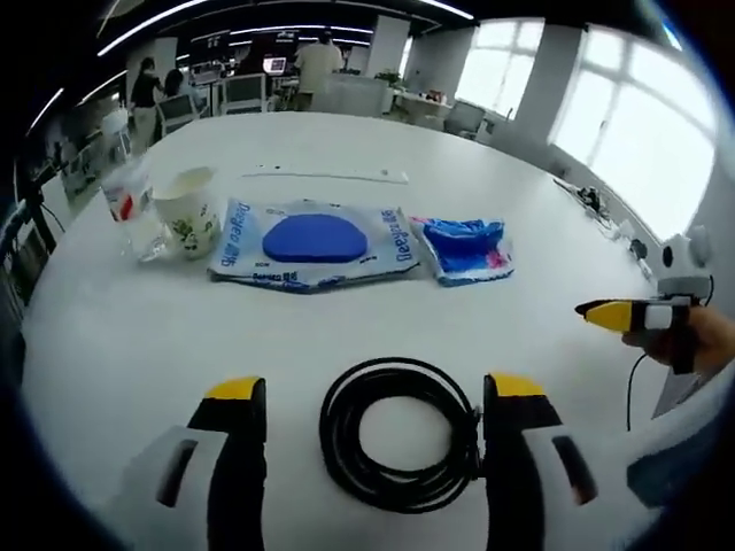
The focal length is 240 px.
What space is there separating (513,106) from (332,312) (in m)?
3.497

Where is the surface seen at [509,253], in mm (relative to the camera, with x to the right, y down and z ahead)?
(194, -28, 310)

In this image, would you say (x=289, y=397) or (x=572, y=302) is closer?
(x=289, y=397)

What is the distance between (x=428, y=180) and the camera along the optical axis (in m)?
0.448

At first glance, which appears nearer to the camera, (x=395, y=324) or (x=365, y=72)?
(x=395, y=324)

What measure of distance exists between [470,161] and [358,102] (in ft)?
3.441

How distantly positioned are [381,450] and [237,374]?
11.9 centimetres

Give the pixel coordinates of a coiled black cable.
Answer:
(395, 434)

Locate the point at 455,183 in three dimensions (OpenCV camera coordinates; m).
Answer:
(0.173, -0.193, 0.476)

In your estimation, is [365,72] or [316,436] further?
[365,72]

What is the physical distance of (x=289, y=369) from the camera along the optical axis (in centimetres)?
16.5

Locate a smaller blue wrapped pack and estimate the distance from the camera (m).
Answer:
[467, 247], 0.289 m

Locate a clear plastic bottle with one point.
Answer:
[129,207]

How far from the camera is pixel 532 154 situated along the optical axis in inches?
81.86

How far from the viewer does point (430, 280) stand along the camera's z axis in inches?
10.18

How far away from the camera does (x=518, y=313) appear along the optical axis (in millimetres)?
249

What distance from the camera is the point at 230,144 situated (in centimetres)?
44.9

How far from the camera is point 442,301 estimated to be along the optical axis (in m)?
0.241

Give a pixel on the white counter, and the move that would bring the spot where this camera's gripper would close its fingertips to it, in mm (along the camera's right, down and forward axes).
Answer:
[541,287], offset (247, -29, 170)

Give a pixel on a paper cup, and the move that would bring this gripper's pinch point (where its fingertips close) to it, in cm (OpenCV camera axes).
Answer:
(190,210), offset (-16.7, -10.7, 4.4)

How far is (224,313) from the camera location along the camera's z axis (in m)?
0.181

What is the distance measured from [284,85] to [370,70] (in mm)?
2928
